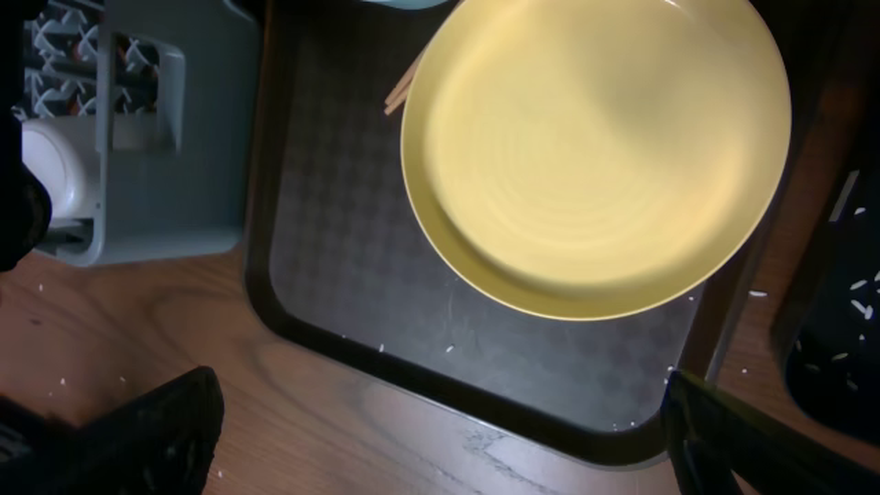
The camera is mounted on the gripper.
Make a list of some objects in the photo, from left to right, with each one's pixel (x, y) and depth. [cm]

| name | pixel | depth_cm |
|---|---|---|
| black serving tray | [340, 266] | 30.4 |
| wooden chopsticks | [399, 94] | 27.3 |
| yellow plate | [578, 160] | 24.1 |

